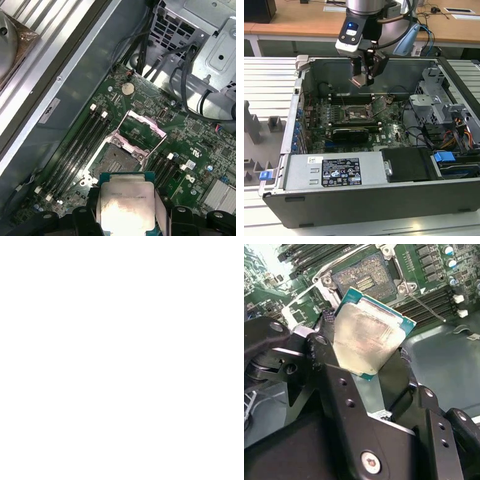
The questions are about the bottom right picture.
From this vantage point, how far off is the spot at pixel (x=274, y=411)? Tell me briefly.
Around 33.4 centimeters.
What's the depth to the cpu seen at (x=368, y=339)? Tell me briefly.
It's roughly 14.7 centimeters from the lens.
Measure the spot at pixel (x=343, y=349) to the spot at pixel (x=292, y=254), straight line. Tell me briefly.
They're about 15.4 centimeters apart.
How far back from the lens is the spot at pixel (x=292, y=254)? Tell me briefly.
24.8 centimeters, roughly.
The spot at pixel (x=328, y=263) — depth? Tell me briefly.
Close to 26.0 centimeters.
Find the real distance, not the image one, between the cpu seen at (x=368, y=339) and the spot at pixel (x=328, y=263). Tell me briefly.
Estimated: 15.1 centimeters.
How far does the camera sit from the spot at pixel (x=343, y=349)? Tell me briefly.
Approximately 15.0 centimeters.
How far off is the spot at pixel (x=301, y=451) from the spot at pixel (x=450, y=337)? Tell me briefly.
~26.8 centimeters
